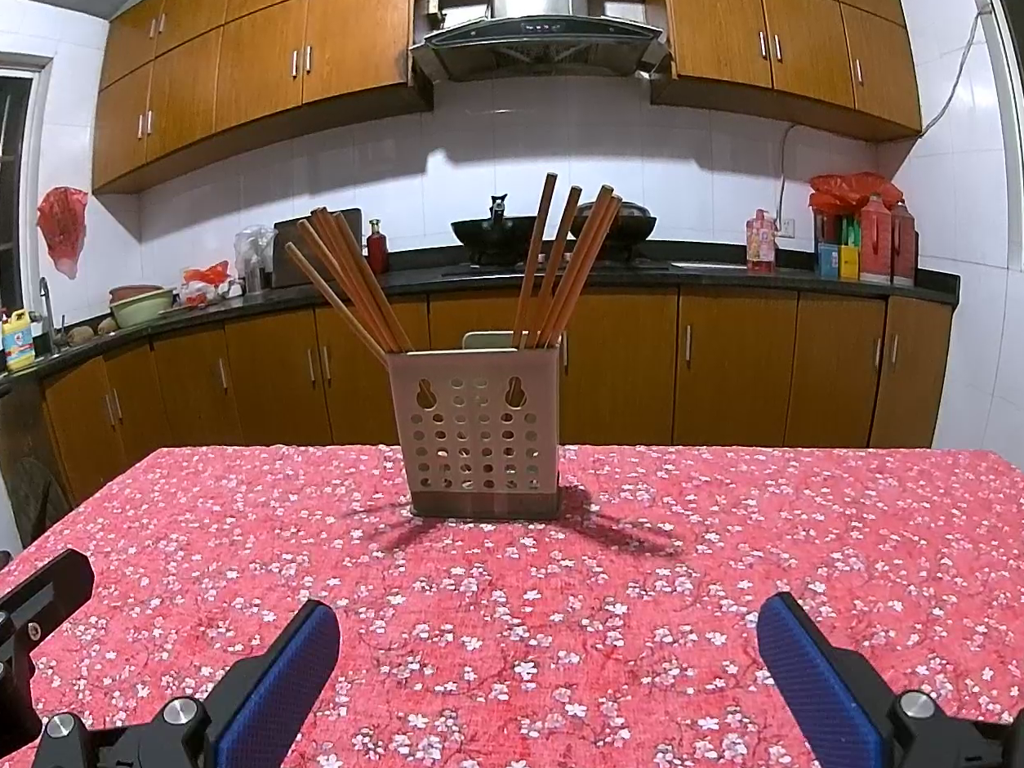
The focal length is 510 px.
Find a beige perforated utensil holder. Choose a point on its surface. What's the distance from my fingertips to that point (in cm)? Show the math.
Where the fingertips would meet: at (554, 596), depth: about 12.9 cm
Beige perforated utensil holder: at (475, 414), depth: about 38.3 cm
Ahead = object depth - fingertip depth = 38.3 - 12.9 = 25.4 cm
Right of the fingertips: about -5.8 cm
Down from the fingertips: about -6.9 cm
Total distance = sqrt(ahead^2 + right^2 + down^2) = sqrt(25.4^2 + (-5.8)^2 + (-6.9)^2) = 27.0 cm
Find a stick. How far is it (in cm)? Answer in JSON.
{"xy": [520, 314], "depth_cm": 34.4}
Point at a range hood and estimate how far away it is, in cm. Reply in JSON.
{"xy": [539, 30], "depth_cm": 120.8}
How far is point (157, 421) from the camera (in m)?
1.502
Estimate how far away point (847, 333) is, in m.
1.477
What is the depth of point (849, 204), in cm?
158.6
